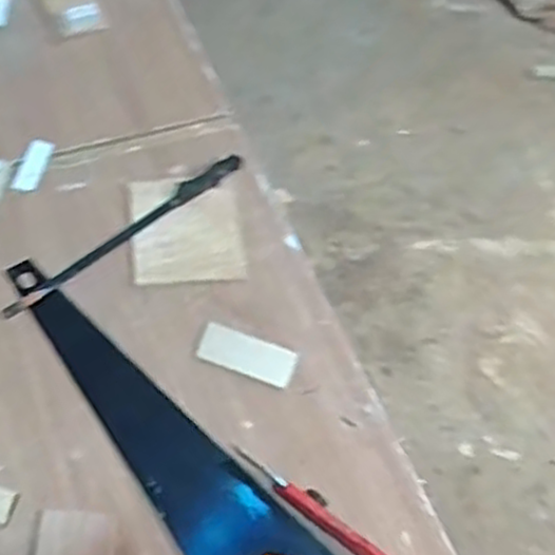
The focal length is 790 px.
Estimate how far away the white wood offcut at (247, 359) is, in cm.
78.0
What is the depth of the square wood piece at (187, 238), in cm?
85.0
